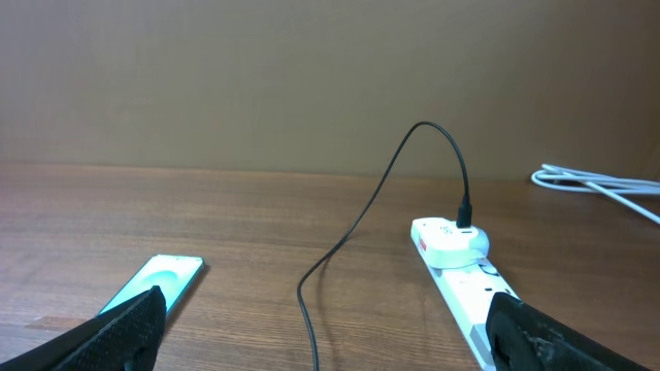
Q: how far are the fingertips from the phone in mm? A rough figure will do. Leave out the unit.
333
